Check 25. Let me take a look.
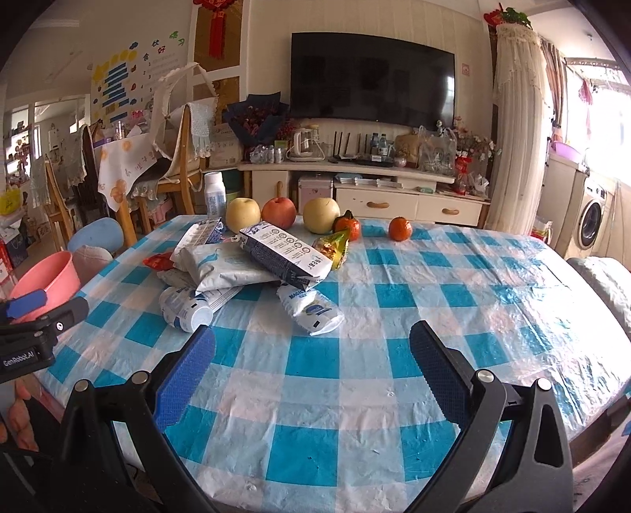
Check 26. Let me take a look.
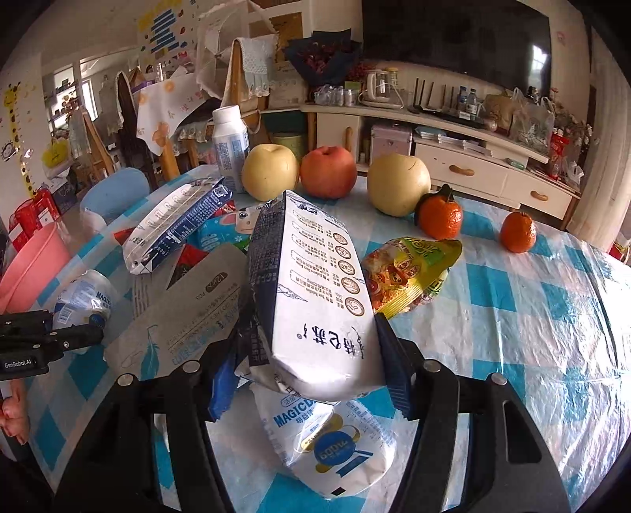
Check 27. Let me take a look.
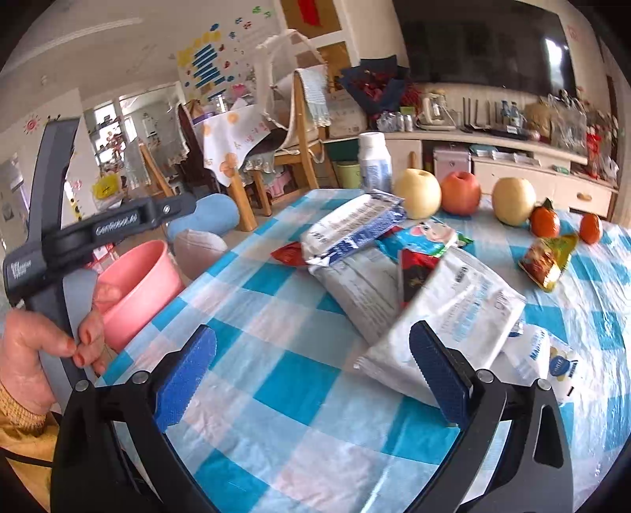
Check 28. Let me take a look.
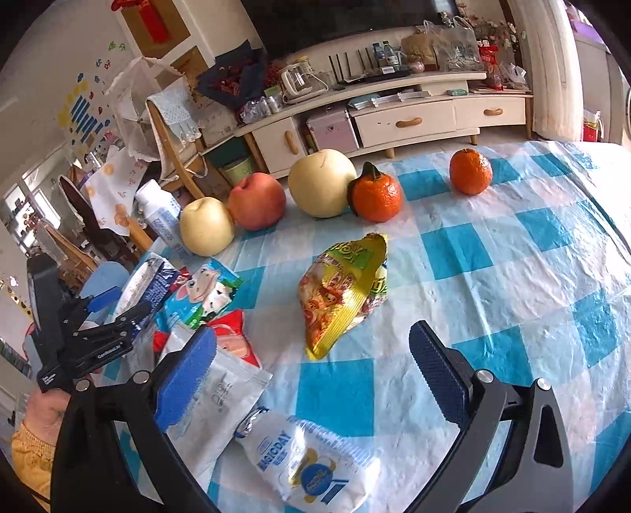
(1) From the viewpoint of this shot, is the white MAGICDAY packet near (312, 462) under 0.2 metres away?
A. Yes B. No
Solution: A
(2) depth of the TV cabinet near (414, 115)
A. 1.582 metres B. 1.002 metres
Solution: B
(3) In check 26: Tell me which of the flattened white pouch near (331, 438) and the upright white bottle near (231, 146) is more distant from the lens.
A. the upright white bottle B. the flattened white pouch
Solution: A
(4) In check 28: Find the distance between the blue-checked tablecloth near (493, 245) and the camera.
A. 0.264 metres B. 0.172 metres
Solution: B
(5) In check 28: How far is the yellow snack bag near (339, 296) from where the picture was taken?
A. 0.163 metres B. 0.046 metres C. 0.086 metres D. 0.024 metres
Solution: A
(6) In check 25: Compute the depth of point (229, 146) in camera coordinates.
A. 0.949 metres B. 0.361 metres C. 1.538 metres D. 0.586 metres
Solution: C
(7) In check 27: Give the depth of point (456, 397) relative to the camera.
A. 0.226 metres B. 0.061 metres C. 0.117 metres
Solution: B
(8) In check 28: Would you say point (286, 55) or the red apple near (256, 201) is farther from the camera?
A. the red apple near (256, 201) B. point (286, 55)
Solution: B
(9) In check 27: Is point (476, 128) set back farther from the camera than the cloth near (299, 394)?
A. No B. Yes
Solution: B
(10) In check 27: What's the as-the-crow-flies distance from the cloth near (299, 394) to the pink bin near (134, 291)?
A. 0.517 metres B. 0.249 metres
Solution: B
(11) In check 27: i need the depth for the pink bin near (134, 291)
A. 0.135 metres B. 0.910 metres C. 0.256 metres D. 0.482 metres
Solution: C
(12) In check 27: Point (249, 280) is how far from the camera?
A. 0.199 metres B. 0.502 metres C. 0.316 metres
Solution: C
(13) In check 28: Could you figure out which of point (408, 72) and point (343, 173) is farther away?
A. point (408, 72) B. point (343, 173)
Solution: A
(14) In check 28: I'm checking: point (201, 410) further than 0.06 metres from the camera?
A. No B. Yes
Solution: B
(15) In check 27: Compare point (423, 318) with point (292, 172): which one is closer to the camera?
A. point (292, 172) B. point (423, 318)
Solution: B
